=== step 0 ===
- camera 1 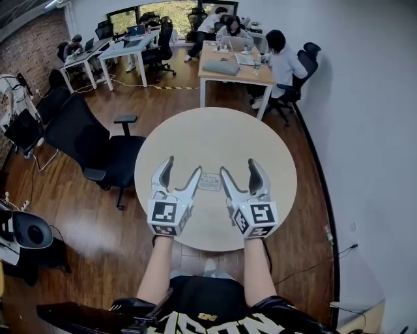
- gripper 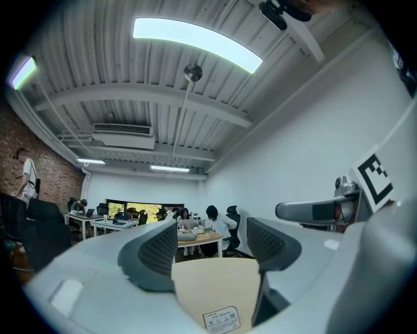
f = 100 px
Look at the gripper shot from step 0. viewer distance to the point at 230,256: 5.4 ft
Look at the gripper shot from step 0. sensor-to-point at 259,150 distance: 5.7 ft
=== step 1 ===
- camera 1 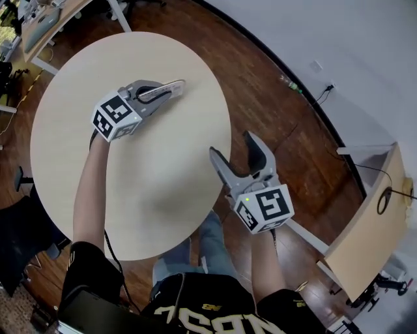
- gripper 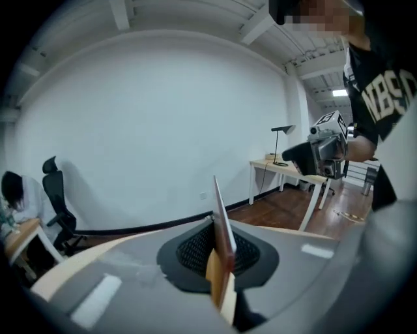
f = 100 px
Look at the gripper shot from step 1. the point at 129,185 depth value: 2.9 ft
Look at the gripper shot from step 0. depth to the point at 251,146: 6.2 ft
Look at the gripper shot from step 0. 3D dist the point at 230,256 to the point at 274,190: 5.2 ft
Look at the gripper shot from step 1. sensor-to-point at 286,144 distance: 5.4 ft
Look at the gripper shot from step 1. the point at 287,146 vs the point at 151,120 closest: The point at 151,120
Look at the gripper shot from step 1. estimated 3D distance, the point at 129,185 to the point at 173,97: 3.5 ft
